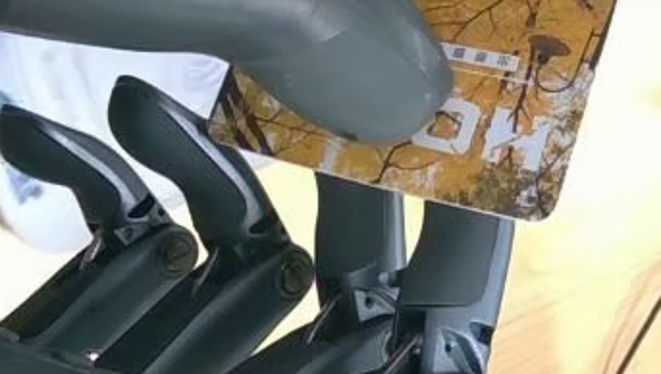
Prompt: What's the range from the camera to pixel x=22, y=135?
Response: 16.6 centimeters

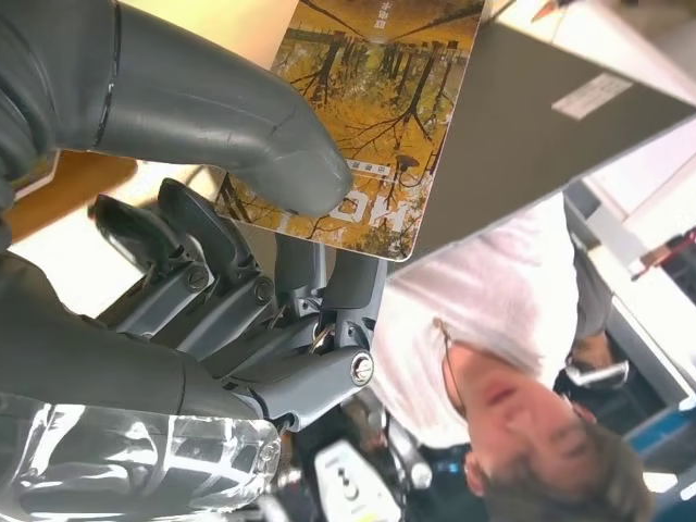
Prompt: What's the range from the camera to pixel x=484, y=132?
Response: 39.4 centimeters

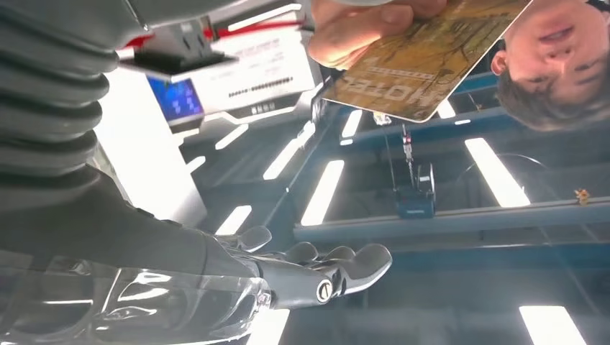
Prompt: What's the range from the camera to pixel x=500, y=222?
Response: 223.4 centimeters

